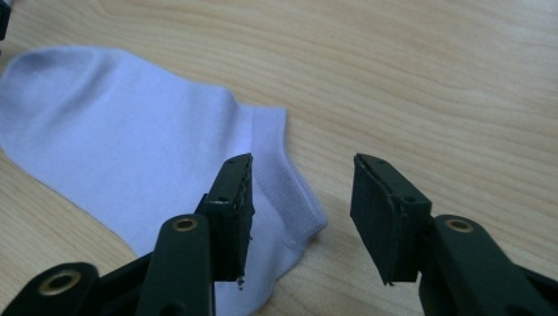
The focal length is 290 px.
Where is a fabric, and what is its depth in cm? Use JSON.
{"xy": [123, 133], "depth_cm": 14.4}
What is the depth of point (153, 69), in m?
0.16
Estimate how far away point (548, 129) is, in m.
0.14
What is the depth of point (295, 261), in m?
0.11
